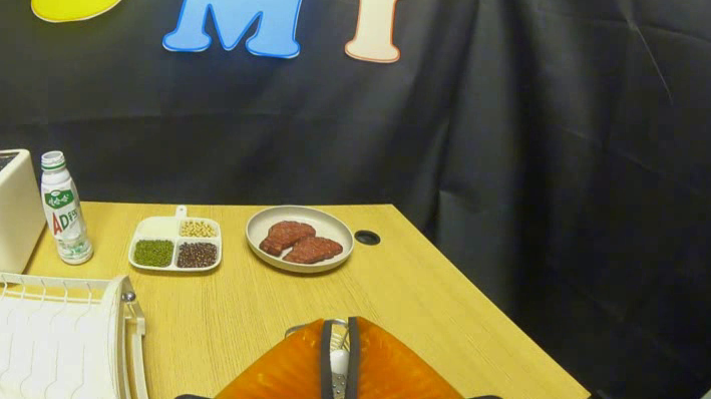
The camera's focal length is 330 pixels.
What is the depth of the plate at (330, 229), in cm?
62.0
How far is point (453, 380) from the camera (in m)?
0.327
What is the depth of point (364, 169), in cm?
98.5
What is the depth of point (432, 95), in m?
0.976
